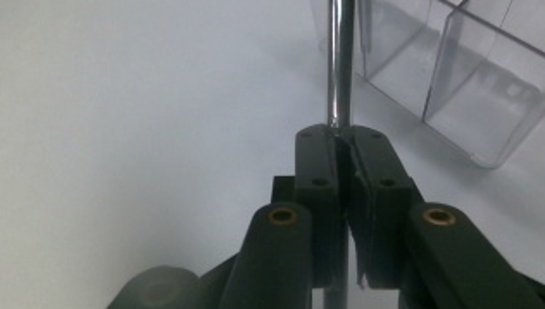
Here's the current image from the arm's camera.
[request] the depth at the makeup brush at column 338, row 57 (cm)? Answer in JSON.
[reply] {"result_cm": 7.9}
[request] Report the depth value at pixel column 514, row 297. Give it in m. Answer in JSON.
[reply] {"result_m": 0.048}
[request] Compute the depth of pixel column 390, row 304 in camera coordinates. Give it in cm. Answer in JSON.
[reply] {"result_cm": 16.4}
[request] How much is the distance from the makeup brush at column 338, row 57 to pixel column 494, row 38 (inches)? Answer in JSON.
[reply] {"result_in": 2.8}
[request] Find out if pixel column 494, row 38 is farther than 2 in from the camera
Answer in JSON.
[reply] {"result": true}
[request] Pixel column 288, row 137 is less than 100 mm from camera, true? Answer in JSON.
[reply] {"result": false}
